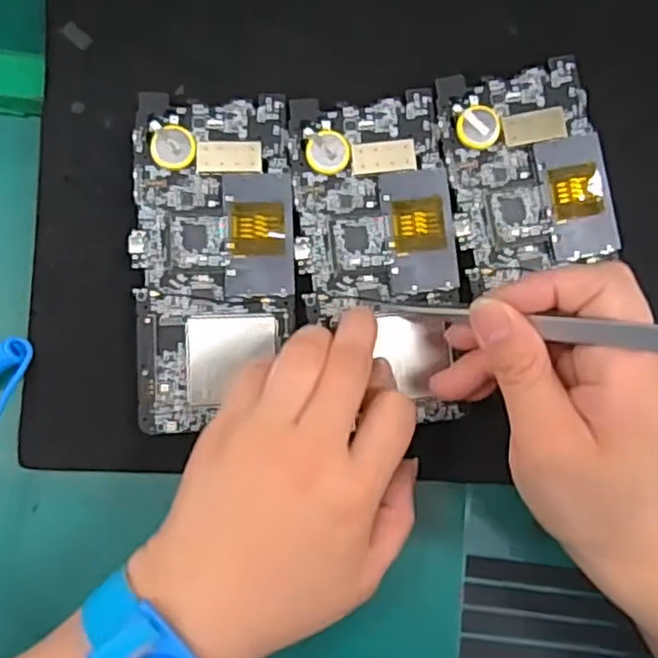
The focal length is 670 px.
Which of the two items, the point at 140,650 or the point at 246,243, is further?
the point at 246,243

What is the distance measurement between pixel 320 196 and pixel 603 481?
0.557 feet

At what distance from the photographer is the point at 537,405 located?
0.24 metres

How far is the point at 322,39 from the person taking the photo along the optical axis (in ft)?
1.05

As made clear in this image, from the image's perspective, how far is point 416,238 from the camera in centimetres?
31.5

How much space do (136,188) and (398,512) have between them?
18.6 cm

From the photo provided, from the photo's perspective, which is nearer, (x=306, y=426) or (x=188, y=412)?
(x=306, y=426)

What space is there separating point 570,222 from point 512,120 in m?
0.06

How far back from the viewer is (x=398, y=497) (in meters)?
0.29

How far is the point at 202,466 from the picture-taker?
262mm

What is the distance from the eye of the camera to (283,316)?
31.3cm

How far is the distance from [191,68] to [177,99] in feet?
0.06

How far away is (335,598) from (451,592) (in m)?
0.08

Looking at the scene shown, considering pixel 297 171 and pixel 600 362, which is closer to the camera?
pixel 600 362

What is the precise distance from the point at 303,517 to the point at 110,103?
0.689 feet

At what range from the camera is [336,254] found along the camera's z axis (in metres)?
0.32

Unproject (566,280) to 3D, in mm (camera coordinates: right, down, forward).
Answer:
(84, -18, 241)

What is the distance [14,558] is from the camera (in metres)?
0.32

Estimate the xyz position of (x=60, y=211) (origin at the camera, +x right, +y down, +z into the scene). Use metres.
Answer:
(-0.128, -0.056, 0.310)

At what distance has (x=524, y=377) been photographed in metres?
0.25

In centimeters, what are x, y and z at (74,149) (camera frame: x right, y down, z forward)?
(-12.2, -8.6, 31.0)
